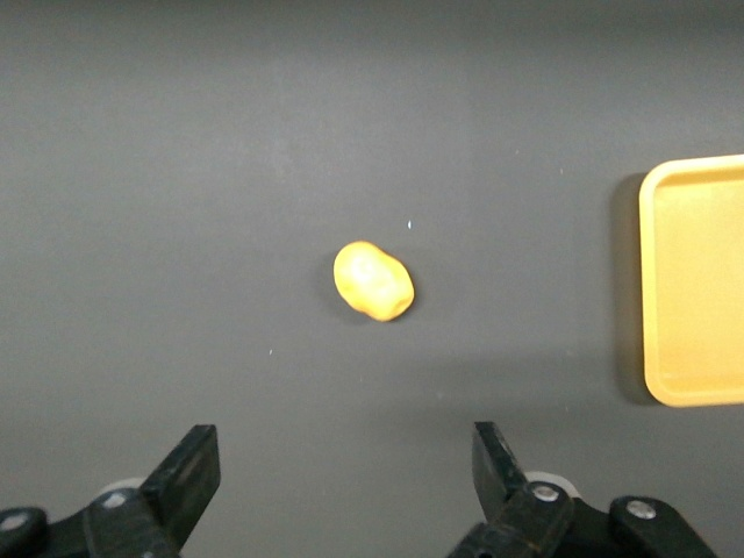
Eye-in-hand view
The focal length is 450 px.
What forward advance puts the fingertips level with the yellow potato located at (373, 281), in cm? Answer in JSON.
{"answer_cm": 30.2}
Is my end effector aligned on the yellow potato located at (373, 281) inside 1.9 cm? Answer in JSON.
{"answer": false}
